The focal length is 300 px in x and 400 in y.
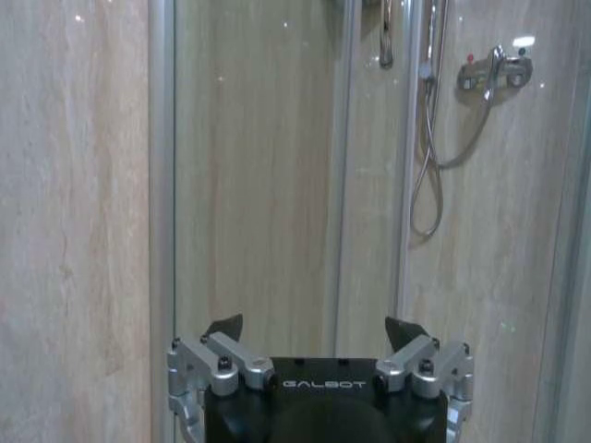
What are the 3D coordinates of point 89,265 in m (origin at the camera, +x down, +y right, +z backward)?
(0.048, -0.320, -0.469)

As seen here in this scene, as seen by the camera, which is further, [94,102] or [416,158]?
[416,158]

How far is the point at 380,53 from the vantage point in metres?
1.09

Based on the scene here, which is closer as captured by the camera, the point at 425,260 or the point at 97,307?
the point at 97,307

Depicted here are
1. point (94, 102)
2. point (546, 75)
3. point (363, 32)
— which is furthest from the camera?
point (363, 32)

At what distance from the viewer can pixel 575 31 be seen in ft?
2.73

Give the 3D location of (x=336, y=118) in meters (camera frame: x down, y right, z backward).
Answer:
(-0.251, 0.126, -0.956)

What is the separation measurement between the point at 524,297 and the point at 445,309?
8.87 inches

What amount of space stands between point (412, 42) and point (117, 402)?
1097 mm

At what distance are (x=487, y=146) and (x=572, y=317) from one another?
435 millimetres

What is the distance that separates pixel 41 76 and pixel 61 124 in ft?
0.16

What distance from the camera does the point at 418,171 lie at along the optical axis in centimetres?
103.0

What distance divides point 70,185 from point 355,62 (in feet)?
2.87

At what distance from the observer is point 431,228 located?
1042mm

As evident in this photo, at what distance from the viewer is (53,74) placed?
1.355 feet

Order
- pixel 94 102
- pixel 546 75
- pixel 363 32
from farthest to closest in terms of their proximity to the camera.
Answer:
1. pixel 363 32
2. pixel 546 75
3. pixel 94 102

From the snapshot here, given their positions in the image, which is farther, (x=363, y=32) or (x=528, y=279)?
(x=363, y=32)

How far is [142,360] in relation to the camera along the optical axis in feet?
1.82

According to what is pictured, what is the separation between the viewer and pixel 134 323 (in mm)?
536

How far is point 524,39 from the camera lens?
2.897 feet

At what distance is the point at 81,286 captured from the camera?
0.46m

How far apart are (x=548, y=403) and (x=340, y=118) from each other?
2.948 ft

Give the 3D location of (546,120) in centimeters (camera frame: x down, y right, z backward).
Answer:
(-22.5, 72.3, -87.1)
